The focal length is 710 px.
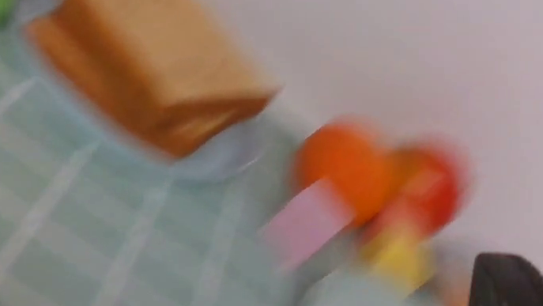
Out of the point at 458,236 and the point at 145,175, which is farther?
the point at 458,236

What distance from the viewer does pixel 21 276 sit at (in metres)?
0.320

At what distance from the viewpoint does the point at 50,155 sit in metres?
0.387

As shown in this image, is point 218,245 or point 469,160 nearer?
point 218,245

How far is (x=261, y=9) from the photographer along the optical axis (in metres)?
0.564

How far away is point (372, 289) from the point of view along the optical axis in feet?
1.637

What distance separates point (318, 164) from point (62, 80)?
0.188 m

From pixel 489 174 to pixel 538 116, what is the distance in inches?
2.54

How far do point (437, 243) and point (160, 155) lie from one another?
309 millimetres

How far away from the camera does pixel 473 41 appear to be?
557mm

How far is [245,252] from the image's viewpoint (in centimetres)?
45.2

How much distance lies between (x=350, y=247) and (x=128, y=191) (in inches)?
7.50

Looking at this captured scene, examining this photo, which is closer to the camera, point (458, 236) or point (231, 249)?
point (231, 249)

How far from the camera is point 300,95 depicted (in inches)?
23.38

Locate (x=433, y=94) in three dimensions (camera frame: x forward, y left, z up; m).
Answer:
(0.581, -0.133, 0.048)

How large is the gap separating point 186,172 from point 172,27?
91 millimetres

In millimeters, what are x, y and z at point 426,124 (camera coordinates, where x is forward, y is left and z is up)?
(594, -130, 24)

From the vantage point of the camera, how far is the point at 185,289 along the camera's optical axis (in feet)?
1.285

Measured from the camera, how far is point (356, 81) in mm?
584

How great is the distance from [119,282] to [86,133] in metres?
0.098

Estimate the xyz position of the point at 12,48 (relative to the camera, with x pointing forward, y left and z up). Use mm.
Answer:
(425, 153, 62)
